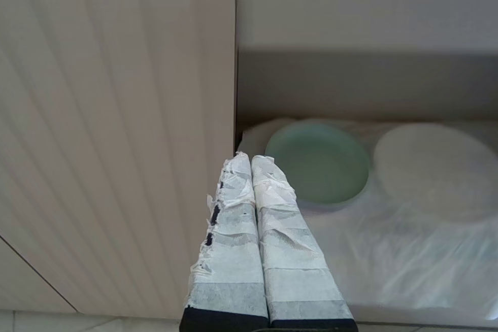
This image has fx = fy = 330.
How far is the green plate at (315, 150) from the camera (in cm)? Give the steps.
Physical span ≈ 18.8 cm
Opposite edges: (295, 123), (350, 199)
Span in the image = sqrt((350 - 295)^2 + (199 - 123)^2) = 94 px
Depth = focal length * physical span / span in the image = 330 * 18.8 / 94 = 66.0 cm
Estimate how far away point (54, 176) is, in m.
0.423
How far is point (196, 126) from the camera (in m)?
0.350
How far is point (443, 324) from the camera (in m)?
0.865
